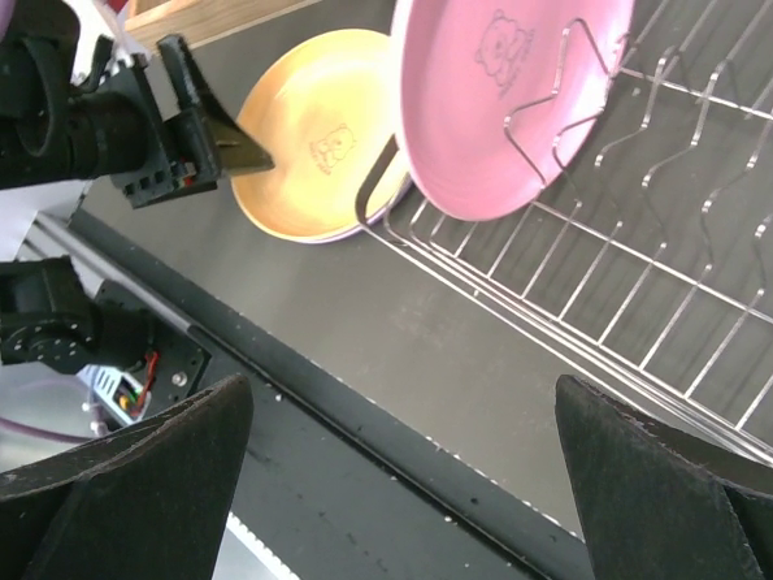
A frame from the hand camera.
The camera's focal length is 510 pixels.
- Check: the pink plate at 477,59 lies to the left of the end effector? Reply YES or NO.
- NO
- How far is the dish rack at 668,267 from my fingertips in m?
- 0.262 m
- Looking at the image, how far left or right of the fingertips is the orange-tan plate at 321,111 in m?
- Left: 0.084 m
- Tell me the along-axis distance from the gripper's tips to the pink plate at 477,59. Give it in m.
- 0.219 m
